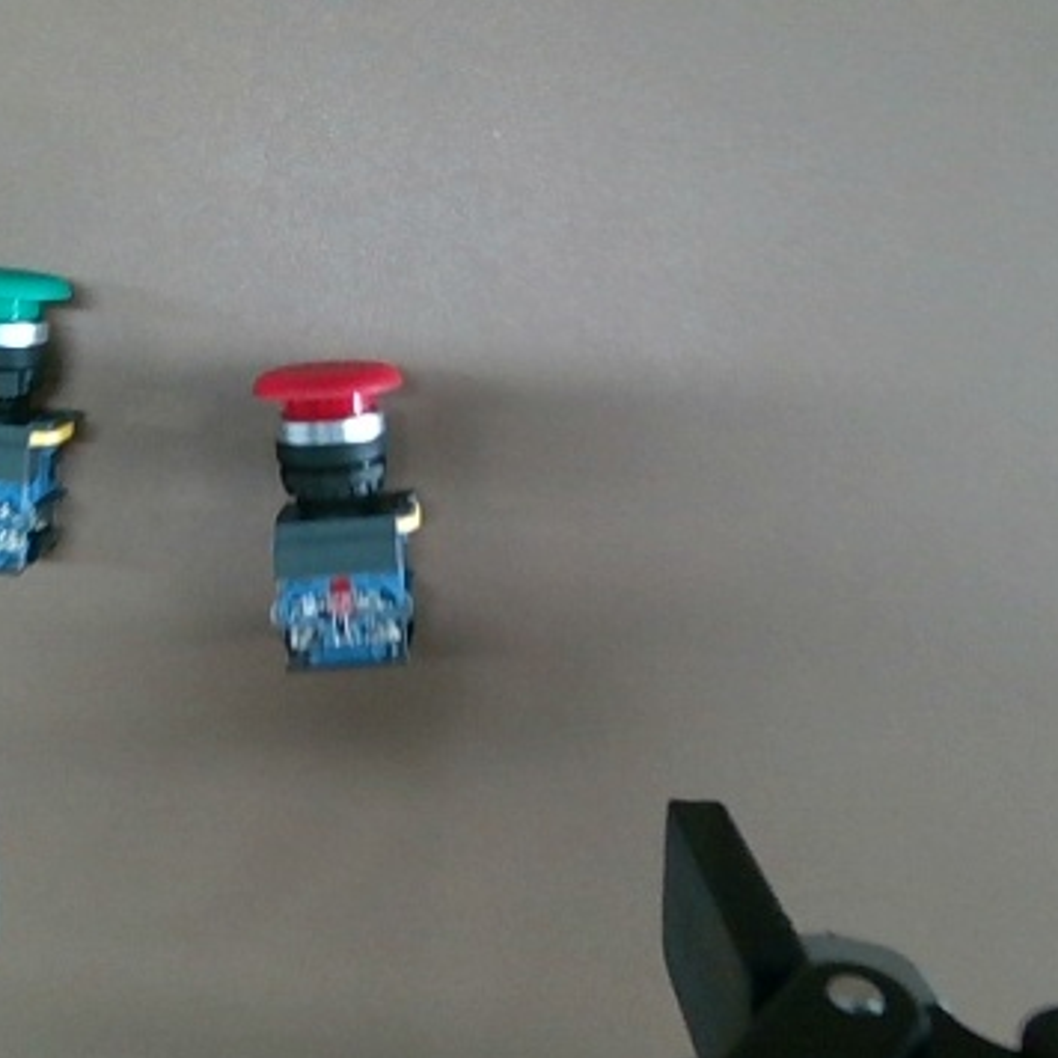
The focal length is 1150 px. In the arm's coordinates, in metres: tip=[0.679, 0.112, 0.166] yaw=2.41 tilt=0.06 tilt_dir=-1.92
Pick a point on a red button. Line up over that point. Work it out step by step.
Red button: at (334, 524)
Going straight down, the gripper lands at: (379, 610)
Gap right in the picture ≈ -0.011 m
Gap up in the picture ≈ 0.023 m
Picture right, in the arm's axes = (cos(yaw), sin(yaw)) = (cos(2.41), sin(2.41)) = (-0.744, 0.668)
Picture up, in the arm's axes = (-sin(yaw), cos(yaw)) = (-0.668, -0.744)
Move = gap right * picture right + gap up * picture up = -0.011 * (-0.744, 0.668) + 0.023 * (-0.668, -0.744) = (-0.007, -0.024) m
New position = tip + move = (0.679, 0.112) + (-0.007, -0.024) = (0.672, 0.088) m
Length of the move = sqrt((-0.007)^2 + (-0.024)^2) = 0.025 m
Already lined up (within 0.02 m)? 0.025 >= 0.02, so no
